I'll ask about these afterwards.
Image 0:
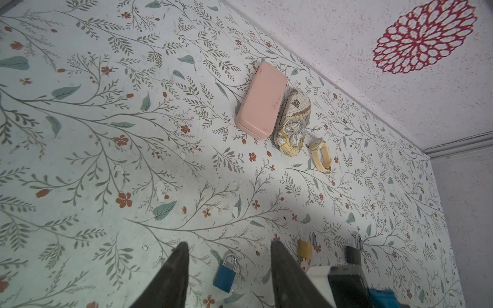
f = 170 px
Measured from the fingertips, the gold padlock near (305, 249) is 261 millimeters away.
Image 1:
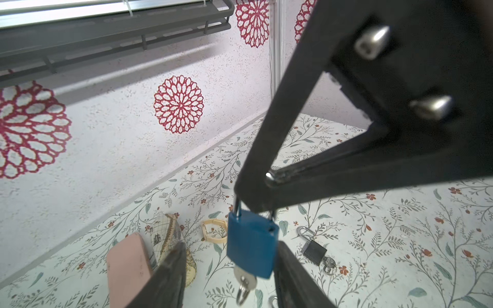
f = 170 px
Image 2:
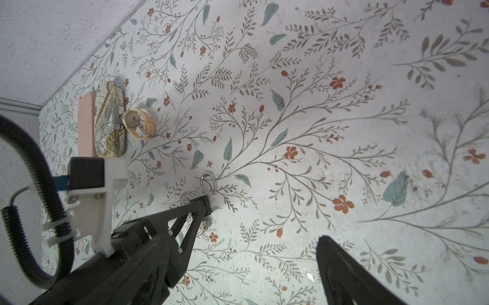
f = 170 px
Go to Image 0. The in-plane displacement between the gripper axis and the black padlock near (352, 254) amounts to 237 millimeters right and 229 millimeters down.
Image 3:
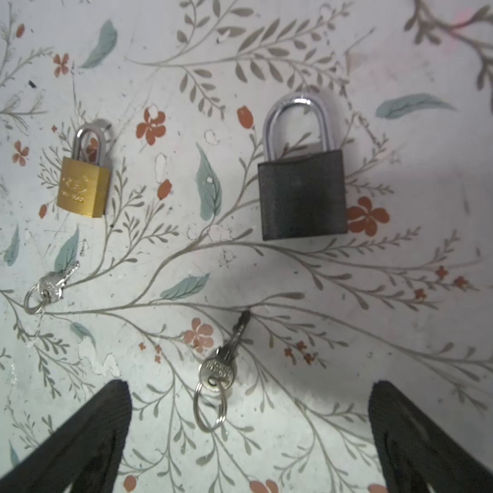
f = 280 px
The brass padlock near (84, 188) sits 117 millimeters from the gripper's fingertips.
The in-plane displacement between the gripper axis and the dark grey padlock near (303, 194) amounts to 20 millimeters right and 56 millimeters up.
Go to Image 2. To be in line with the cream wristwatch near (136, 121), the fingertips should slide 211 millimeters left.
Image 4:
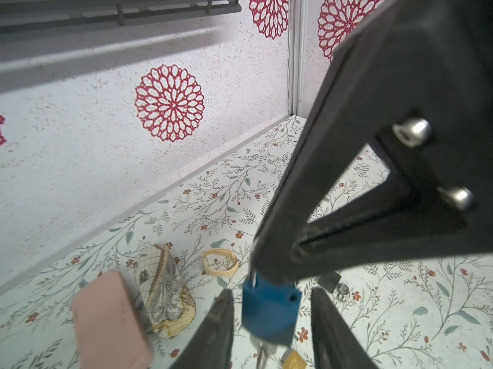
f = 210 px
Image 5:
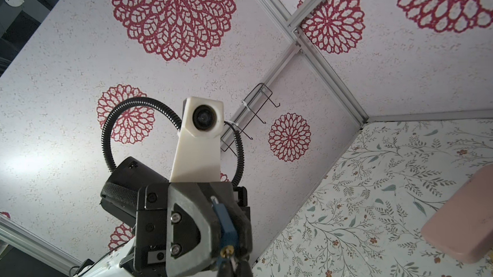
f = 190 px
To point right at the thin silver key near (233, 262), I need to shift 0 millimeters left and 8 millimeters up.
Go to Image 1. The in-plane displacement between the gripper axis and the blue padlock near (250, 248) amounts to 9 millimeters right and 14 millimeters up.
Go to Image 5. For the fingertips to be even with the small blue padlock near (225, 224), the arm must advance 18 millimeters.
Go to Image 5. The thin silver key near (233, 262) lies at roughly 91 millimeters from the camera.
